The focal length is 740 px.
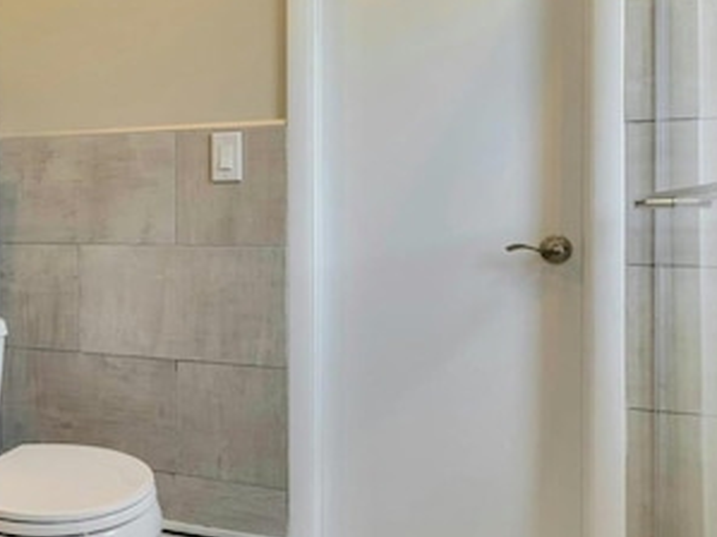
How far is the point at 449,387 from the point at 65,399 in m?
1.00

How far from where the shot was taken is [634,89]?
1.62 m

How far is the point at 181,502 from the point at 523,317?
3.13ft

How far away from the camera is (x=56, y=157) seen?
74.0 inches

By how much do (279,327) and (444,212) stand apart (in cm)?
47

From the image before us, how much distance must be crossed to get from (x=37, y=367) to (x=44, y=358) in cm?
4

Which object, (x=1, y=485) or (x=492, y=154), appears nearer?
(x=1, y=485)

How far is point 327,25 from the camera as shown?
1.76 m

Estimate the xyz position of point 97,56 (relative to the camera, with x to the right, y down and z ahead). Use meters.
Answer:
(-0.69, -0.56, 1.84)

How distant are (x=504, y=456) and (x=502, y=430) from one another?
0.19 feet

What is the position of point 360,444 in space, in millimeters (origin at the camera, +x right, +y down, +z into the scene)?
(-6, 421, 1849)

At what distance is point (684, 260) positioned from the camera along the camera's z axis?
162cm

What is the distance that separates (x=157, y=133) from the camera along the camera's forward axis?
5.93 ft

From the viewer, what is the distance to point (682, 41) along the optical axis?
5.25ft

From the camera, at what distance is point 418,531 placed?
1844 mm

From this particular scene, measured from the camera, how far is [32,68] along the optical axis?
1881mm

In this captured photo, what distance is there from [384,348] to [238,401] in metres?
0.38

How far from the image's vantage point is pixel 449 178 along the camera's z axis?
1.75m

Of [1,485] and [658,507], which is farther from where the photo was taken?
[658,507]

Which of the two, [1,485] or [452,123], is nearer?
[1,485]

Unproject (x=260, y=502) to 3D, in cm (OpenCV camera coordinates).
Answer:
(-25, 57, 183)
